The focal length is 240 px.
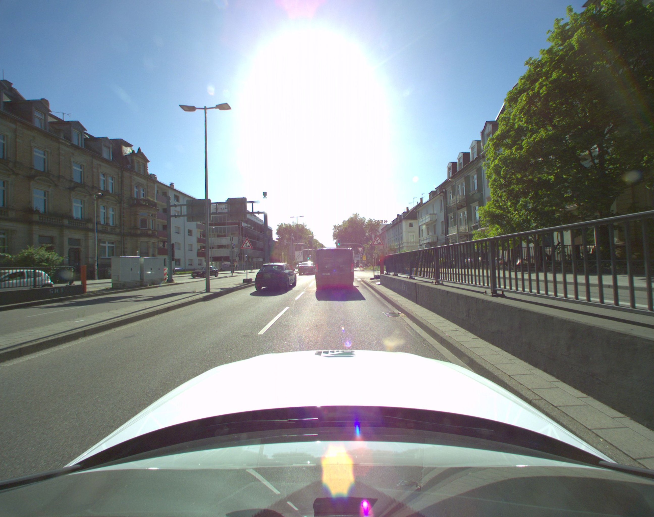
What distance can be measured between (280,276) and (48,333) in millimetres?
7827

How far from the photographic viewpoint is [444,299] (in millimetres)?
5447

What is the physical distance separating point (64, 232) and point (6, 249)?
14.1ft

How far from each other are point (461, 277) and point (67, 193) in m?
36.8

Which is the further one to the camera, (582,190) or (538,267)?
(582,190)

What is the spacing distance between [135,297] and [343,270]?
34.5ft

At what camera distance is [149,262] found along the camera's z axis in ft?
62.3

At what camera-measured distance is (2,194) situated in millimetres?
20642

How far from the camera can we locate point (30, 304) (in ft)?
35.8

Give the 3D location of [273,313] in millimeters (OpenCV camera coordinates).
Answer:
(-1679, 1625, 7105)

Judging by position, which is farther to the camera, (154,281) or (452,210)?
(452,210)

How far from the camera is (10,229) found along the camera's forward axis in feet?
67.9

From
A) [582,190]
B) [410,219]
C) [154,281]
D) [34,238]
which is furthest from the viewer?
[410,219]

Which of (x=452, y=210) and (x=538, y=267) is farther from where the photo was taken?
(x=452, y=210)

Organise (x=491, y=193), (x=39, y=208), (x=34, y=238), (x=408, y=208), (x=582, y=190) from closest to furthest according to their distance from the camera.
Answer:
(x=582, y=190)
(x=491, y=193)
(x=34, y=238)
(x=39, y=208)
(x=408, y=208)

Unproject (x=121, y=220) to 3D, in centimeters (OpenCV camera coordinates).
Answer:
(-2694, -461, 3145)

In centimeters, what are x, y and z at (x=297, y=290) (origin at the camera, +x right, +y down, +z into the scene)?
(-175, 168, 1250)

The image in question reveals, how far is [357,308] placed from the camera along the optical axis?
7654mm

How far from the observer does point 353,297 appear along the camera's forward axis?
990cm

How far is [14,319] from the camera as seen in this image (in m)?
7.78

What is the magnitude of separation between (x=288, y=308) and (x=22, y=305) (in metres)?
12.4

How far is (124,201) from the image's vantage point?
31.8 meters

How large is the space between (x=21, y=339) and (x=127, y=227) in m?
35.3
